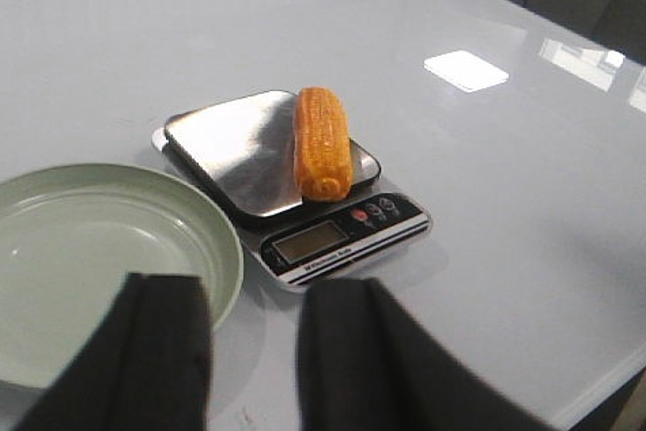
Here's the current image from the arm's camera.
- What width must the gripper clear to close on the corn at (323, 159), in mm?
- 39 mm wide.
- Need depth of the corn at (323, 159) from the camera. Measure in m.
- 0.463 m or so.
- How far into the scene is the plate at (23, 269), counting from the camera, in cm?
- It's about 43.8 cm away.
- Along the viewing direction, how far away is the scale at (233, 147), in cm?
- I'd say 52.5 cm.
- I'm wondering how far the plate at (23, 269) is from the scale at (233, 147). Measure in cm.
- That's roughly 17.9 cm.
